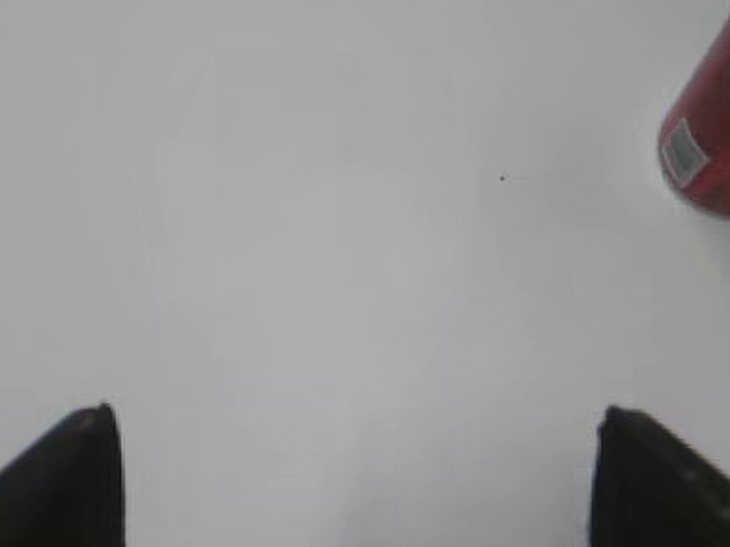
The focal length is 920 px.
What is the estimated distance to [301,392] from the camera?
34.4cm

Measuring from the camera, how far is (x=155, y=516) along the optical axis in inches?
13.09

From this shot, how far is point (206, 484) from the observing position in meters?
0.34

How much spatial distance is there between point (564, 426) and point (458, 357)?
0.04 meters

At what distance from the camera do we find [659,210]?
362 millimetres

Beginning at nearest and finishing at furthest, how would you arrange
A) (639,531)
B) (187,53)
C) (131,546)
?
(639,531) → (131,546) → (187,53)

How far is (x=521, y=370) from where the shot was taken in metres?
0.35

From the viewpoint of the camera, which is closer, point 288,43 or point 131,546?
point 131,546

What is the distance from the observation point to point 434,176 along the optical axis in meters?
0.37

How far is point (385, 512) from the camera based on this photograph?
13.10 inches

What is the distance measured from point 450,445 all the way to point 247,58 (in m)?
0.18

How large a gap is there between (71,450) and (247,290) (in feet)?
0.83

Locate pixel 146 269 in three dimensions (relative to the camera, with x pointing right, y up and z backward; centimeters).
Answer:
(-8.6, 0.1, -35.7)

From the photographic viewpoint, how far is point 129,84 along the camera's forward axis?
378mm

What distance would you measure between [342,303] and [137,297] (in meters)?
0.08

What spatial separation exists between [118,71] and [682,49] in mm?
233

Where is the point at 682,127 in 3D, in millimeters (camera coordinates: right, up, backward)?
(115, 53, -337)

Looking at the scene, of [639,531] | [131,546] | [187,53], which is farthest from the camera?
[187,53]

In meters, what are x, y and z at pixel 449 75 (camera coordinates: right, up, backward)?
(0.035, 0.082, -0.378)

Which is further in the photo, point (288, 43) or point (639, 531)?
point (288, 43)

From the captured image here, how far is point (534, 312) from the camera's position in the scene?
35.2 centimetres

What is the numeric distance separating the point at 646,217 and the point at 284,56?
16.0 cm
